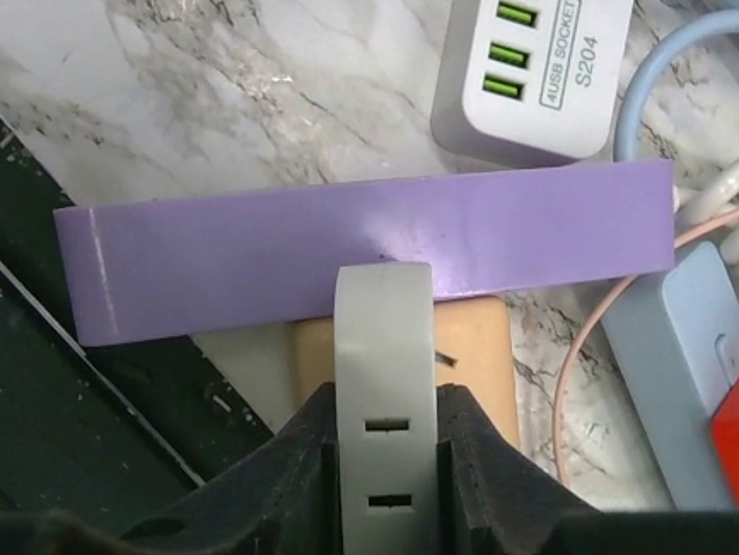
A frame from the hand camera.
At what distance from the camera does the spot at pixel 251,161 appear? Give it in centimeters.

Estimated at 21.5 cm.

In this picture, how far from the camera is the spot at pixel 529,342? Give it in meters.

The spot at pixel 529,342 sits about 0.232 m away.

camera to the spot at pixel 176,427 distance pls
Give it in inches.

8.6 in or so.

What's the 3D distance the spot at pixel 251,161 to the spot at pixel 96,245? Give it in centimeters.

Straight line: 7.2 cm.

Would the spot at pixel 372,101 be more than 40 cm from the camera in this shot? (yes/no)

no

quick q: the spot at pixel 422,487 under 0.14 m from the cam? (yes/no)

yes

